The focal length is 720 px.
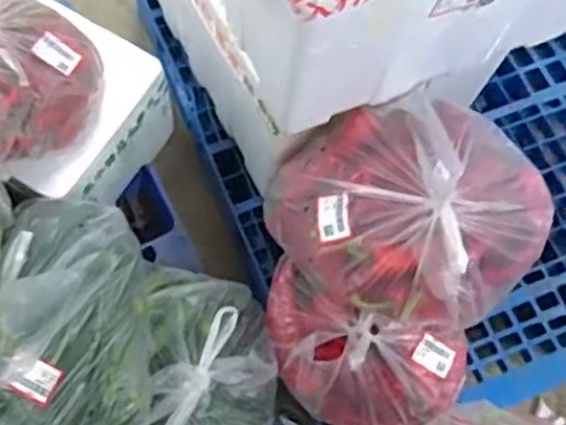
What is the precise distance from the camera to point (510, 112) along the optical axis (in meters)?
1.45

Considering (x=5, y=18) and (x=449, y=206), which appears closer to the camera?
(x=449, y=206)

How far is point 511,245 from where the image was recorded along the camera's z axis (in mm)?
1026

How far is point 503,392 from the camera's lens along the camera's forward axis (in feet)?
4.25

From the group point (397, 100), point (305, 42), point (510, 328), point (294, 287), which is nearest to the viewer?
point (305, 42)

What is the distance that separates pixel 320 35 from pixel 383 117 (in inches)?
10.35

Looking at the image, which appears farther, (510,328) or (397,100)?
(510,328)

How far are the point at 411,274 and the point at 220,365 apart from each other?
30.6 centimetres

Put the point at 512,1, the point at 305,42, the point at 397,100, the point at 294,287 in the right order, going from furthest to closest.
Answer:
the point at 294,287 → the point at 397,100 → the point at 512,1 → the point at 305,42

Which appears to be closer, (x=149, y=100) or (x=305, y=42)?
(x=305, y=42)

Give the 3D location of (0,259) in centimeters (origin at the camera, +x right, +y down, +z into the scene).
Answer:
(-38.5, 6.5, 94.5)

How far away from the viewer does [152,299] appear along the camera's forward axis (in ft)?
3.53

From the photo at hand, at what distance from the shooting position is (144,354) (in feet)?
3.45

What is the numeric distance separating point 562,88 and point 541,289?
41.2 cm

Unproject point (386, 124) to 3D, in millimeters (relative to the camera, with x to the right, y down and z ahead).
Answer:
(138, -119, 993)

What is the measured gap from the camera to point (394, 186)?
39.43 inches

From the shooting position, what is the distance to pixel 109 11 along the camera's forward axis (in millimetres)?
1641

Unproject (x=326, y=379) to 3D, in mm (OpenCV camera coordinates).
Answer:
(65, 257, 1132)

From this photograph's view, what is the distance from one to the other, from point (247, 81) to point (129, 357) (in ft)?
1.43

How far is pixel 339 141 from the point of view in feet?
3.34

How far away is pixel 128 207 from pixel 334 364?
0.55m

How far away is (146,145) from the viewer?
1.28 m

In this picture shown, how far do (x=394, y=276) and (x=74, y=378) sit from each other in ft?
1.48
